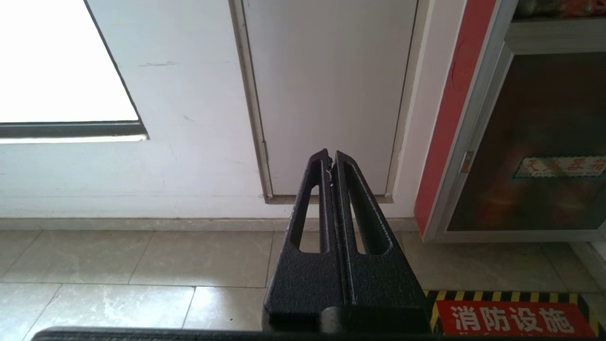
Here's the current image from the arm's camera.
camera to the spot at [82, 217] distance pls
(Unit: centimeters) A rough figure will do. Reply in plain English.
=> Looking through the camera, the spot at [82, 217] is about 159 cm away.
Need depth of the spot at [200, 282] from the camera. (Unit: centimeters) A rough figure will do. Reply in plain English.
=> The spot at [200, 282] lies at roughly 135 cm from the camera.
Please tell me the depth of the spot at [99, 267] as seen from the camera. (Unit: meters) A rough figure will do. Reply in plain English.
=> From where the picture was taken, the spot at [99, 267] is about 1.44 m away.
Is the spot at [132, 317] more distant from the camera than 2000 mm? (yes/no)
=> No
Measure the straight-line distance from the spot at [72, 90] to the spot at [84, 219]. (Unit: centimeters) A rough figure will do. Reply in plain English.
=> The distance from the spot at [72, 90] to the spot at [84, 219] is 74 cm.
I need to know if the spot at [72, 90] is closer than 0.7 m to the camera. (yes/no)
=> No
